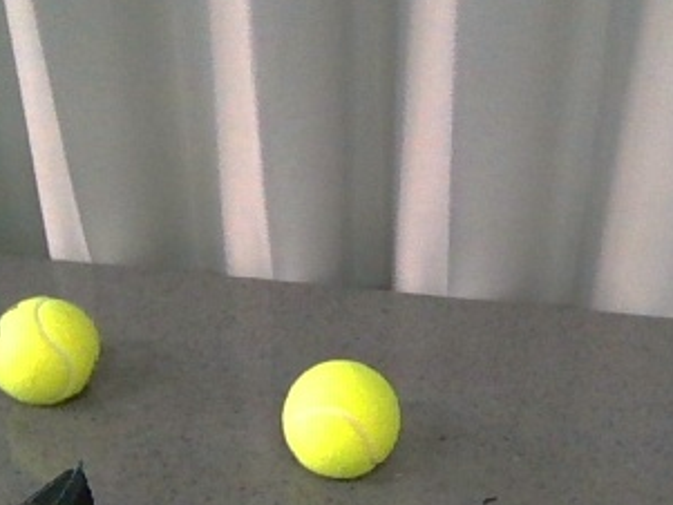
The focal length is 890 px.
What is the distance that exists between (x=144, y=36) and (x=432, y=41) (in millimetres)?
220

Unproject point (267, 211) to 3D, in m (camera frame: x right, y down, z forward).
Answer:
(-0.053, -0.031, 0.697)

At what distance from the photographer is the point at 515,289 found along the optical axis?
0.707m

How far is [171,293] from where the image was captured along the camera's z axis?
0.709 m

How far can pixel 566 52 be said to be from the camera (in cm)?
61.4

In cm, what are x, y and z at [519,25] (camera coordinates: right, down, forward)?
(12.3, -15.2, 60.0)

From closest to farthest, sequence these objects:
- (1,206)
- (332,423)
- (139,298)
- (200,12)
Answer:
1. (332,423)
2. (200,12)
3. (139,298)
4. (1,206)

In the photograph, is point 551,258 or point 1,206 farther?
point 1,206

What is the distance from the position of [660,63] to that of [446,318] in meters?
0.238

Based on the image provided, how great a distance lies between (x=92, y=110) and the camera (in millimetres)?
691

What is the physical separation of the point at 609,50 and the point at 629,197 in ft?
0.363

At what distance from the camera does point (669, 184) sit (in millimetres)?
638

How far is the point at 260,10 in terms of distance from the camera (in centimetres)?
61.5

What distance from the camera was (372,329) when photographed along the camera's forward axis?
667 mm

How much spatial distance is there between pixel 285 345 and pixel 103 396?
13.2cm

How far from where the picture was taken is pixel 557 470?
1.705ft

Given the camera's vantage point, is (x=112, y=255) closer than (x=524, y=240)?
No

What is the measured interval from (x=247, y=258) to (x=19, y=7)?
0.249 meters

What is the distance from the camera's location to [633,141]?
2.079 feet

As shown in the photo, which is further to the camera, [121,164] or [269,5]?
[121,164]

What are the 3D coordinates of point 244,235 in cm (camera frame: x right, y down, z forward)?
(-7.3, -1.3, 72.3)

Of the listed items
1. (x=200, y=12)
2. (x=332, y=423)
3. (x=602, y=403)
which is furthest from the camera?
(x=200, y=12)

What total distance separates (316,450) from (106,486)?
0.408 feet
